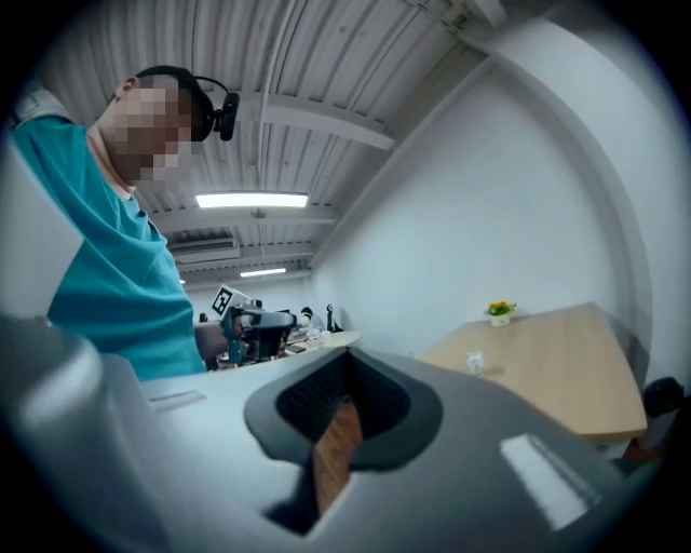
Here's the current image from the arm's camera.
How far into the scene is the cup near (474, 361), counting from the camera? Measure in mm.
492 millimeters
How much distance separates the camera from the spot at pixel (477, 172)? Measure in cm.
95.7 centimeters
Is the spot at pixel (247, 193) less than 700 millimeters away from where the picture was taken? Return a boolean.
false
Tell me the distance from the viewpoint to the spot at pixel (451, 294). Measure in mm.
1349 millimeters
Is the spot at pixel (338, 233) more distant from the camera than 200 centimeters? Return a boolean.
true
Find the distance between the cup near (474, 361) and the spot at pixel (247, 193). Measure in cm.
213.2 centimeters
